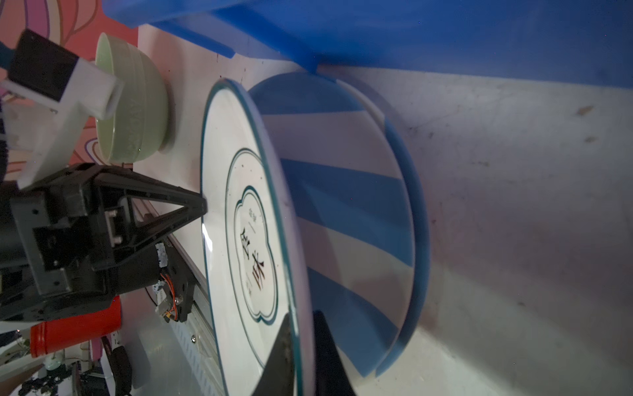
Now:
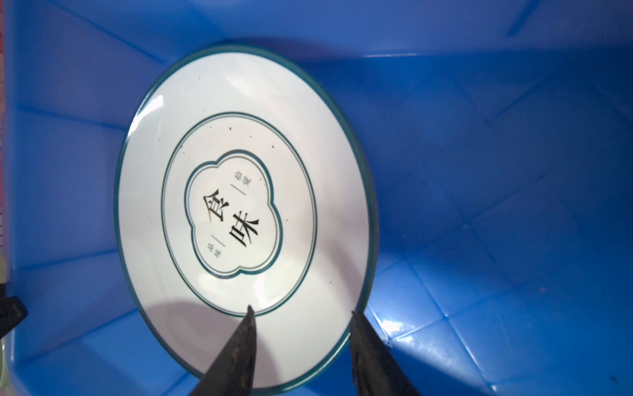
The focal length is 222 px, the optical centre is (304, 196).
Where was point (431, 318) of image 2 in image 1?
out of view
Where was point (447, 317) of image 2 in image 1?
out of view
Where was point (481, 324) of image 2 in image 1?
out of view
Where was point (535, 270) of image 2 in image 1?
out of view
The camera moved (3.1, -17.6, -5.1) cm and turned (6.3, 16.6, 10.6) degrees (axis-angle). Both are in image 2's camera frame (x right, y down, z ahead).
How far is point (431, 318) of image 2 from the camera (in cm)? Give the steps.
Same point in image 1: out of view, so can't triangulate
Depth ≈ 12.6 cm
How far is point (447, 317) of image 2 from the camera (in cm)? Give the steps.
Same point in image 1: out of view, so can't triangulate
Depth ≈ 12.3 cm
